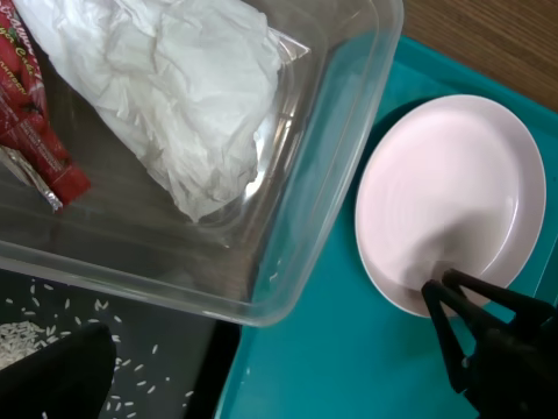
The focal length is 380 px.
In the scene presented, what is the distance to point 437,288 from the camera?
11.51 inches

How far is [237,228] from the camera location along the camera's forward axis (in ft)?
0.933

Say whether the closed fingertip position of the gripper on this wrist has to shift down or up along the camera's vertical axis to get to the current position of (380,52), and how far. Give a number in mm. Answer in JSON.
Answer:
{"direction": "up", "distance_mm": 110}

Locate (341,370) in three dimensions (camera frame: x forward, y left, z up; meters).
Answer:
(0.328, -0.055, -0.141)

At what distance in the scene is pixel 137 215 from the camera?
266 mm

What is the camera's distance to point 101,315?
0.274 metres

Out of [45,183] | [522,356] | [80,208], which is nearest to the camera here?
[522,356]

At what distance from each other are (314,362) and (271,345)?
4.3 cm

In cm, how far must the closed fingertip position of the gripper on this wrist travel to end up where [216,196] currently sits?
16.4

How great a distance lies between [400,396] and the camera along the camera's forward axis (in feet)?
1.142

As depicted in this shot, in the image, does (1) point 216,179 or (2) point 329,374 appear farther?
(2) point 329,374

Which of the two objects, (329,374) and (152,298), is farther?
(329,374)

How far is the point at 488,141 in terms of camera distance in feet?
1.054

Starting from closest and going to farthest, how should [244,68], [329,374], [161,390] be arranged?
[244,68], [161,390], [329,374]

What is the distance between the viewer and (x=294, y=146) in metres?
0.282

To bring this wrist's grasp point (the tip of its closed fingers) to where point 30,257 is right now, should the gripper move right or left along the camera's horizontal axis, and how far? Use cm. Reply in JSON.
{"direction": "left", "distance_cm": 11.1}

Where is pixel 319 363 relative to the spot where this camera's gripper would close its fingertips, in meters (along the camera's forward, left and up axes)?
(0.227, -0.031, -0.098)

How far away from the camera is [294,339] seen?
12.31 inches

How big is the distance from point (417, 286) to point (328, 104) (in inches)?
7.13

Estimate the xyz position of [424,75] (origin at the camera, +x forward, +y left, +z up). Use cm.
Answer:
(30.2, -11.9, 10.9)

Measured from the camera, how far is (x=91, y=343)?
3.44 inches

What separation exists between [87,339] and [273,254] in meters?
0.207

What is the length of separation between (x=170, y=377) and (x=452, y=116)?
0.308 metres

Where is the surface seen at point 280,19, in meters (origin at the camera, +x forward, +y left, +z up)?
(0.264, -0.001, 0.133)

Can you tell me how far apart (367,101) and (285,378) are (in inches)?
9.40

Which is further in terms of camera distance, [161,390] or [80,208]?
[161,390]

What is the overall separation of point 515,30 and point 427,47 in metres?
0.103
